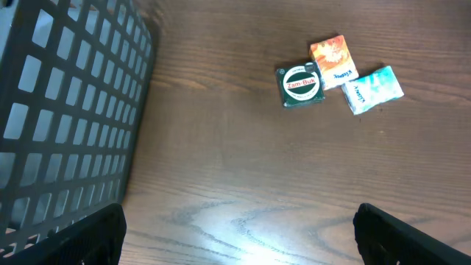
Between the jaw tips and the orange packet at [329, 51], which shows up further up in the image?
the orange packet at [329, 51]

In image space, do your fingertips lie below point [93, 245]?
no

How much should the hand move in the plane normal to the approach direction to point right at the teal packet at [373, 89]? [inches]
right 8.0 in, then down 1.0 in

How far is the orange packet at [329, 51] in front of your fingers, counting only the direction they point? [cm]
approximately 31.9 cm

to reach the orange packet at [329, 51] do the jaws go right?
yes

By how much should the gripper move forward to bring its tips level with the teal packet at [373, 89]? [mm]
approximately 276 mm

